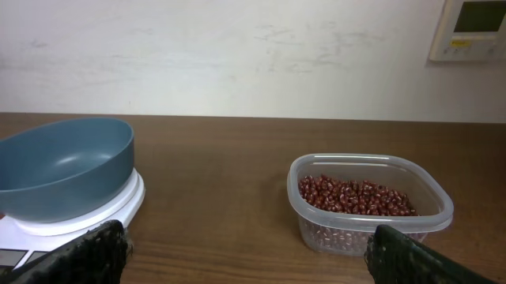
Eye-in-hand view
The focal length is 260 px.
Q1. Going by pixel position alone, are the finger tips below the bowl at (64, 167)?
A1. yes

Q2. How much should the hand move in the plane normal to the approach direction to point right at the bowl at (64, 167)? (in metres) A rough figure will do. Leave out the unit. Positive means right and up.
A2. [-0.27, -0.12]

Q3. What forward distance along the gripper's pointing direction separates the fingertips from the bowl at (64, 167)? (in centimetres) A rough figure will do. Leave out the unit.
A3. 24

